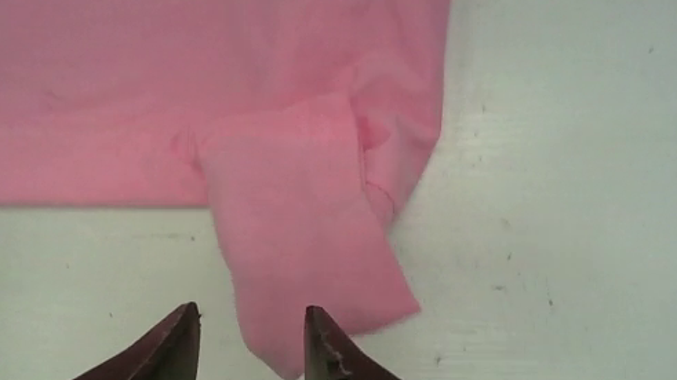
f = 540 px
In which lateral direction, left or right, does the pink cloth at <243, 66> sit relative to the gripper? left
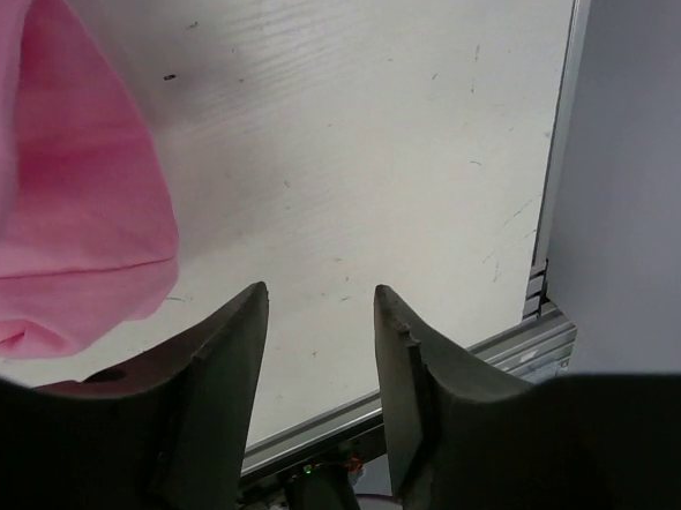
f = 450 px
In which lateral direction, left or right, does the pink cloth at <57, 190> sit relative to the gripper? left
